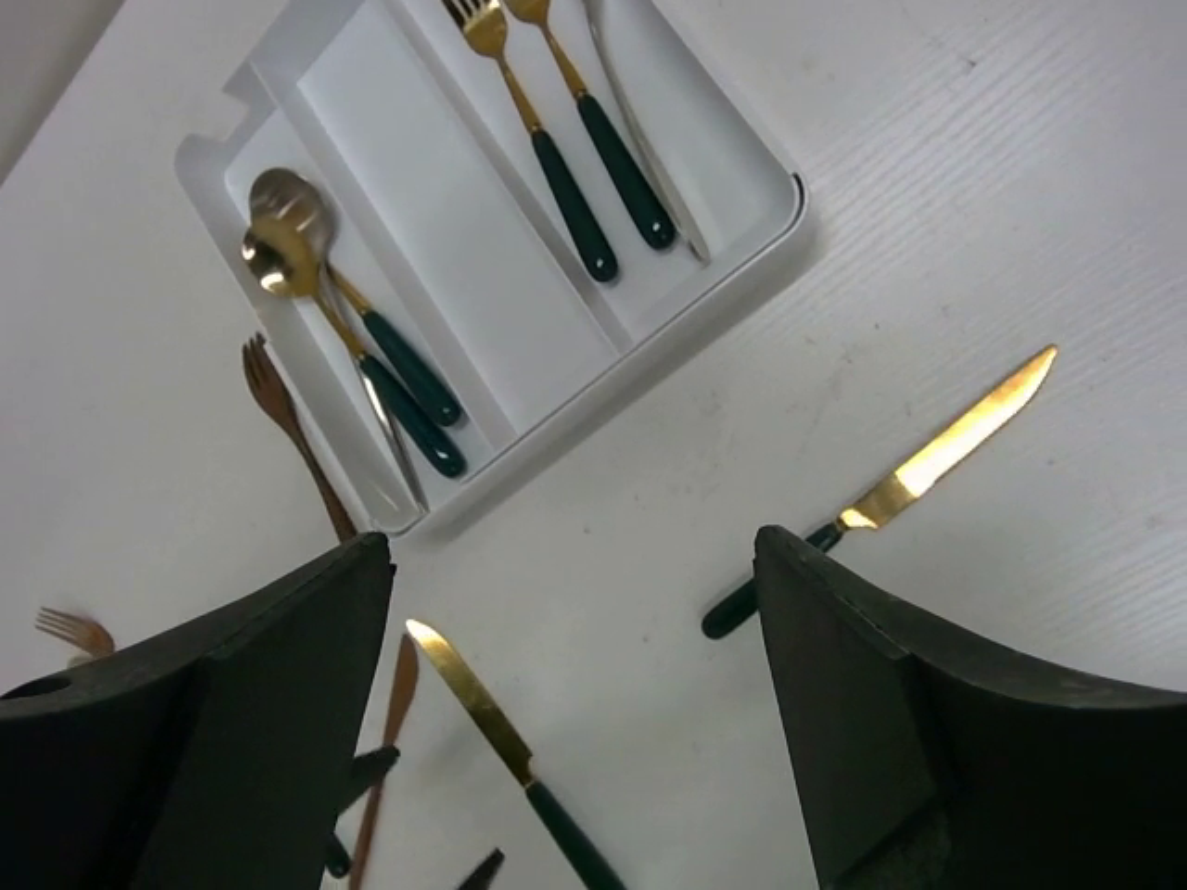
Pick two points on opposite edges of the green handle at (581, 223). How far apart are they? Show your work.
Actual span ≈ 8.3 cm
Opposite edges: (536, 133), (610, 280)
Span in the image = √((610 − 536)² + (280 − 133)²) = 165 px
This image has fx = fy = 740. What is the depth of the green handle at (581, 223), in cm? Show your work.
Depth = focal length × actual span / span in the image = 740 × 8.3 / 165 = 37.2 cm
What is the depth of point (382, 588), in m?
0.145
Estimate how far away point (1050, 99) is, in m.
0.287
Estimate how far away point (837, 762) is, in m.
0.099
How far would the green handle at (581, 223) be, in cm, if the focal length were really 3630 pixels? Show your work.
Depth = focal length × actual span / span in the image = 3630 × 8.3 / 165 = 182.6 cm
